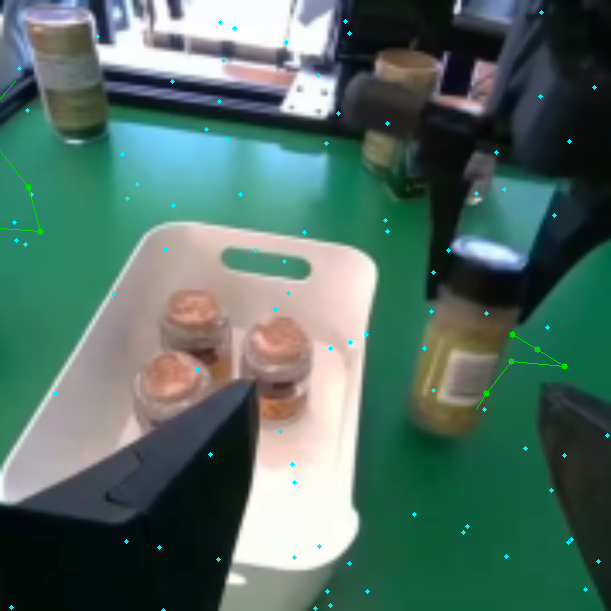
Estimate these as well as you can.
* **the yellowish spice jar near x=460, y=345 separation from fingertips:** 18 centimetres
